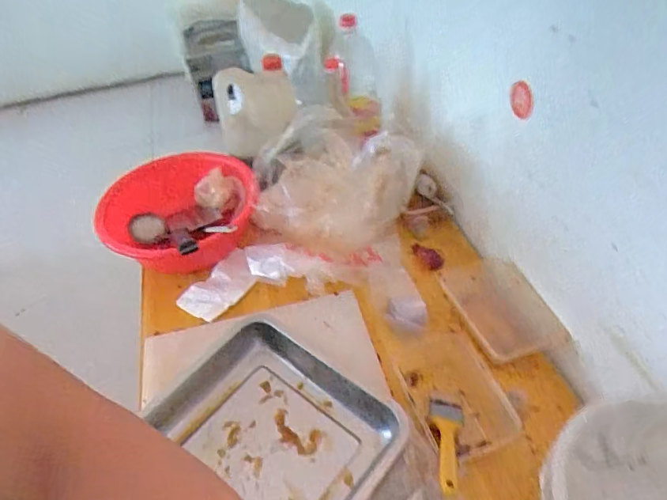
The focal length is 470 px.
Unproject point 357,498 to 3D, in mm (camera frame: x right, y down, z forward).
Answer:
(28, 288, 540)

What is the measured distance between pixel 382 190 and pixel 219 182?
1.177ft

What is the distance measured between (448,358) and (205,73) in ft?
6.118

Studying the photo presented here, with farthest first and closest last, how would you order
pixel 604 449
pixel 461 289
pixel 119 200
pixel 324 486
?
1. pixel 119 200
2. pixel 461 289
3. pixel 324 486
4. pixel 604 449

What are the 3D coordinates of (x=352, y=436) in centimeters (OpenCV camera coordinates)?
(2.4, 24.4, 61.2)

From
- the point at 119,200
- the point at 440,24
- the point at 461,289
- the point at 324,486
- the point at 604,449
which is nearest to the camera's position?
the point at 604,449

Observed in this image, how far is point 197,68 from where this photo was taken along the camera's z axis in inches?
88.82

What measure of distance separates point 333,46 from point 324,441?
674 mm

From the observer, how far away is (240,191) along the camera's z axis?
0.891 metres

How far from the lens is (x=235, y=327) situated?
726 mm

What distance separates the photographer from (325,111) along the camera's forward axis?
808mm

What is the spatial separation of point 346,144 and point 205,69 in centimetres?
154.4

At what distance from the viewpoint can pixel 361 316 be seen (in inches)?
29.51

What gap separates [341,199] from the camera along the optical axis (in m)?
0.793

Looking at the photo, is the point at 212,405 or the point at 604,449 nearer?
the point at 604,449

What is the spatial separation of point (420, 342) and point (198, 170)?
55.6cm

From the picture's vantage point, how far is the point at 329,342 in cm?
73.5

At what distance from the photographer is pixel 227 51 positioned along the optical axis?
1937mm

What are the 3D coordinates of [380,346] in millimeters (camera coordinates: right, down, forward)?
(72, 147, 716)

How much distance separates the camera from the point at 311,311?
76.1 centimetres

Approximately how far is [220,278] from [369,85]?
496 mm

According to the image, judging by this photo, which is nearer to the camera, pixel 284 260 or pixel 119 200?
pixel 284 260

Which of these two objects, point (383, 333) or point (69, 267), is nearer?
point (383, 333)
